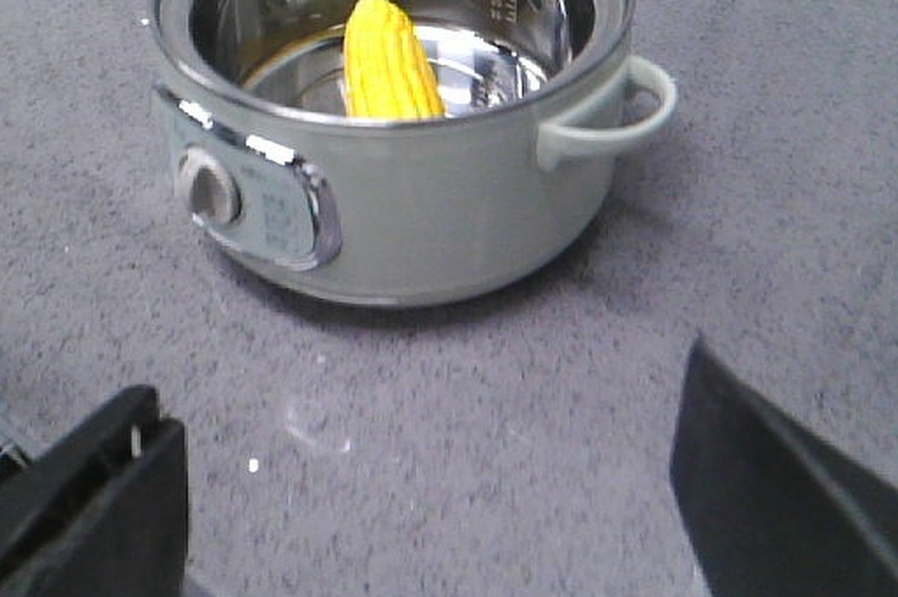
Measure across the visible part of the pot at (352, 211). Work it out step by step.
Real size: about 21.5 cm
Edges: (167, 133), (628, 52)
Apparent size = sqrt((628 - 167)^2 + (133 - 52)^2) = 468 px
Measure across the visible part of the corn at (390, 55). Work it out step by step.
Real size: about 4.4 cm
Edges: (345, 55), (424, 55)
Apparent size = 424 - 345 = 79 px
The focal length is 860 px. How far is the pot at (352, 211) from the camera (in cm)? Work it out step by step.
Distance from the camera = focal length * real size / apparent size = 860 * 21.5 / 468 = 39.5 cm
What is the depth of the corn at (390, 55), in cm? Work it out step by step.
Distance from the camera = focal length * real size / apparent size = 860 * 4.4 / 79 = 47.9 cm
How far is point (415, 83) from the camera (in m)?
0.443
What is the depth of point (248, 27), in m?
0.491
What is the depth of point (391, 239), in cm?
38.8
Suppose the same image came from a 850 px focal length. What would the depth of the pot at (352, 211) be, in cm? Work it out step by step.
Distance from the camera = focal length * real size / apparent size = 850 * 21.5 / 468 = 39.0 cm
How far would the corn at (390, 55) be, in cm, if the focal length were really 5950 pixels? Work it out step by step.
Distance from the camera = focal length * real size / apparent size = 5950 * 4.4 / 79 = 331.4 cm
